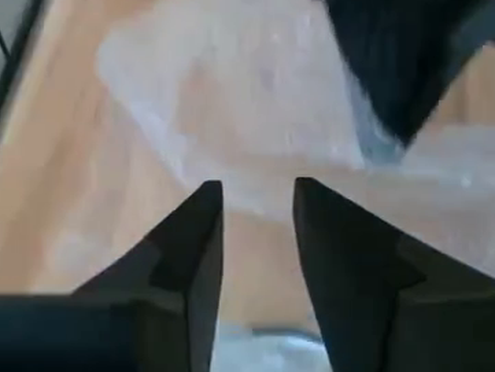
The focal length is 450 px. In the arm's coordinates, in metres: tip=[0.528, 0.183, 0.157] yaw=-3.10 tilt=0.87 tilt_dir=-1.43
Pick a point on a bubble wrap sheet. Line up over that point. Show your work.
Bubble wrap sheet: pixel (221, 66)
Spot straight below the gripper: (270, 298)
Gap right in the picture ≈ -0.026 m
Gap up in the picture ≈ 0.152 m
Picture right, in the arm's axes = (cos(yaw), sin(yaw)) = (cos(-3.10), sin(-3.10)) = (-0.999, -0.042)
Picture up, in the arm's axes = (-sin(yaw), cos(yaw)) = (0.042, -0.999)
Move = gap right × picture right + gap up × picture up = -0.026 × (-0.999, -0.042) + 0.152 × (0.042, -0.999) = (0.032, -0.151) m
New position = tip + move = (0.528, 0.183) + (0.032, -0.151) = (0.560, 0.032) m
Length of the move = √(0.032² + (-0.151)²) = 0.154 m
Already lined up (within 0.02 m)? 0.154 ≥ 0.02, so no
